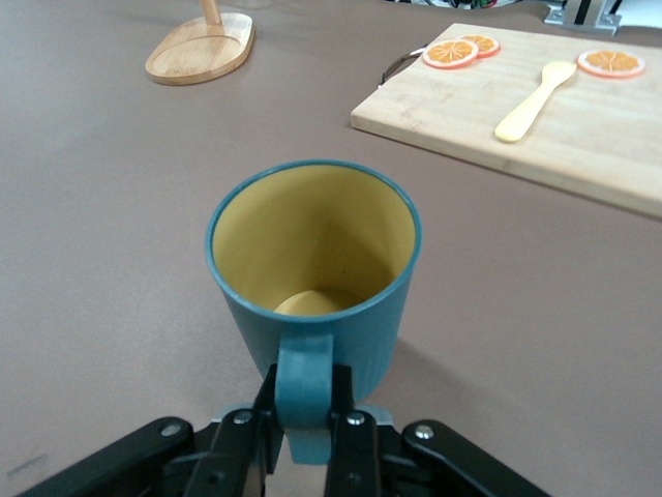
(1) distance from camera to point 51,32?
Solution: 69.3 centimeters
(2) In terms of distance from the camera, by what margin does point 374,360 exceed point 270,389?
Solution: 3.2 centimeters
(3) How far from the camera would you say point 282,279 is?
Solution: 21.9 centimeters
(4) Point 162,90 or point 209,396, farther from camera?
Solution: Point 162,90
